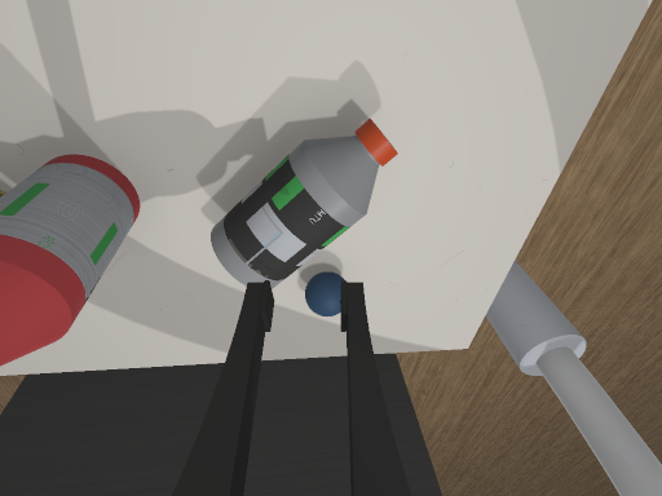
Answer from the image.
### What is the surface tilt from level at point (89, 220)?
90 deg

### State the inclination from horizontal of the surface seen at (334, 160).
55 deg

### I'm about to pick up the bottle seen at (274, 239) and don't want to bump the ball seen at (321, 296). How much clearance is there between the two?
3.7 cm

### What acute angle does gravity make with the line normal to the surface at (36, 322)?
58 deg

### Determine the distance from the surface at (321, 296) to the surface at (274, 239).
9.7 cm

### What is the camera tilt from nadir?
38 deg

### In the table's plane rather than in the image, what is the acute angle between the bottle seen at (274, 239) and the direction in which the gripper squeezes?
42 deg

